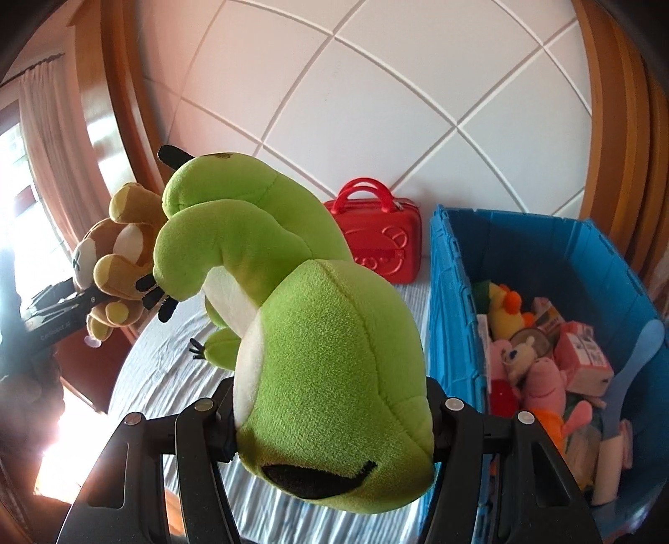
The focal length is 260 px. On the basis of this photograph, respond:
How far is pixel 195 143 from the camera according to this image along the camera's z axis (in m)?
0.770

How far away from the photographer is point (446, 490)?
4.3 centimetres

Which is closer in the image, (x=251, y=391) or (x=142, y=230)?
(x=251, y=391)

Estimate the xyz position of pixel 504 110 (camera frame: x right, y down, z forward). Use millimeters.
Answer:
(468, -470, 450)

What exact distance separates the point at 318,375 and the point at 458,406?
0.052m

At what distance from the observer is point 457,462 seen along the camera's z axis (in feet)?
0.169

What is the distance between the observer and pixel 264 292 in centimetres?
9.6

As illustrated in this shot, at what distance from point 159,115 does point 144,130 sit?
0.105 metres

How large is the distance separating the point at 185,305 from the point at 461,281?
91.5 centimetres

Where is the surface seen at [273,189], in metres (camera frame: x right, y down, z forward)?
(-0.026, -0.045, 0.112)

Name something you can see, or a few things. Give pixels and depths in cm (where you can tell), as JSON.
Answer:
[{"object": "green frog plush", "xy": [318, 343], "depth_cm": 7.2}, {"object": "blue crate", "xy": [456, 327], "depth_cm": 25.8}, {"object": "curtain", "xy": [46, 168]}, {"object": "red carry case", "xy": [385, 243], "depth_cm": 65.0}, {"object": "striped tablecloth", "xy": [176, 377], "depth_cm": 61.2}]

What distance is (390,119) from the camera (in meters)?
0.584

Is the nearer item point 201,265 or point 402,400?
point 402,400

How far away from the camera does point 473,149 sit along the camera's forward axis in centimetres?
56.2

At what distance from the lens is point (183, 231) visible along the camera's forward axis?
0.088m

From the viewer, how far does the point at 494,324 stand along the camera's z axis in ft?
1.383

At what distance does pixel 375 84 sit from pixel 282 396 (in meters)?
0.743

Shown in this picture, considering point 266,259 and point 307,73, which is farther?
point 307,73
